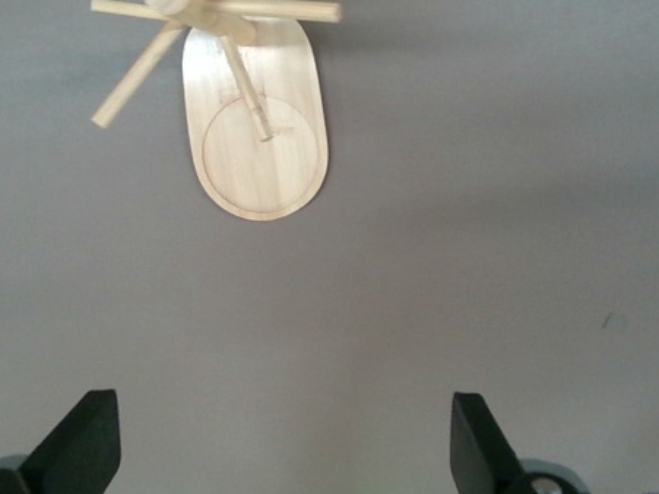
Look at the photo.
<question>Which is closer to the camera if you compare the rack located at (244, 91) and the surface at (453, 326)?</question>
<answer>rack located at (244, 91)</answer>
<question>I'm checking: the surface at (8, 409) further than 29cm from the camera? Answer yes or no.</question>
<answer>yes</answer>
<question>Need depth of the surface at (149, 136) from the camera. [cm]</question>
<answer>57.2</answer>
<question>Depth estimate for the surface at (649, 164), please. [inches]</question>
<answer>23.1</answer>
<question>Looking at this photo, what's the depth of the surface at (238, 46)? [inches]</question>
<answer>20.1</answer>
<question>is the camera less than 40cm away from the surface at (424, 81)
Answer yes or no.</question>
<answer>no</answer>
